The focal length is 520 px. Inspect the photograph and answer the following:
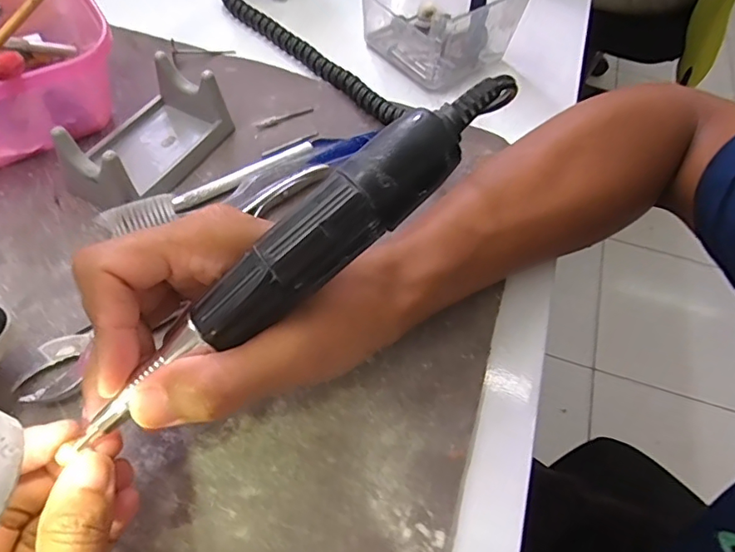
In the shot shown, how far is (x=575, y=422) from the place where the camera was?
1061mm

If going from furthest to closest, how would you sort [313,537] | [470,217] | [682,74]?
[682,74] > [470,217] > [313,537]

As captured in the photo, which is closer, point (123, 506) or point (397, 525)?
point (123, 506)

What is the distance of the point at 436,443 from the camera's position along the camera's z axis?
240 millimetres

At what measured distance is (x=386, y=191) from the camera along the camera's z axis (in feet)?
0.553

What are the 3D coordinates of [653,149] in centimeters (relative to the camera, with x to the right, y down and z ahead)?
(16.2, -7.2, 29.6)

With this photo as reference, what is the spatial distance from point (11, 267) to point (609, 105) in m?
0.339

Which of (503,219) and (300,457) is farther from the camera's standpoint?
(503,219)

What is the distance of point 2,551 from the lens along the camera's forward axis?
0.180 meters

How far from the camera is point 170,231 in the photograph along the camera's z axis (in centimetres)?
17.9

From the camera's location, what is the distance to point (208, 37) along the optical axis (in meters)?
0.449

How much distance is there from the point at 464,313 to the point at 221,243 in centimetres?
14.4

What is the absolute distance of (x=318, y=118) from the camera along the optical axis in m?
0.362

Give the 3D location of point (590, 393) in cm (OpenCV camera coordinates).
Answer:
(46.2, 24.3, 108.3)

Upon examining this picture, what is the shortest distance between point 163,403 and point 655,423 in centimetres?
112.1

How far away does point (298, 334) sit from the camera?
0.589 ft

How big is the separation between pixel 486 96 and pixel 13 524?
0.220m

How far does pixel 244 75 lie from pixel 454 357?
0.257m

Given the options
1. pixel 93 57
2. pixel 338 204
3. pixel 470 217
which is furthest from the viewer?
pixel 93 57

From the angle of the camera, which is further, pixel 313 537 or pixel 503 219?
pixel 503 219

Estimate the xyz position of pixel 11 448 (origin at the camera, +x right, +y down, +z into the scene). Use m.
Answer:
(-0.089, 0.043, 0.131)

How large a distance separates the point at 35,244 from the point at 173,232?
0.155 metres

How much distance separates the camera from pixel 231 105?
0.358m
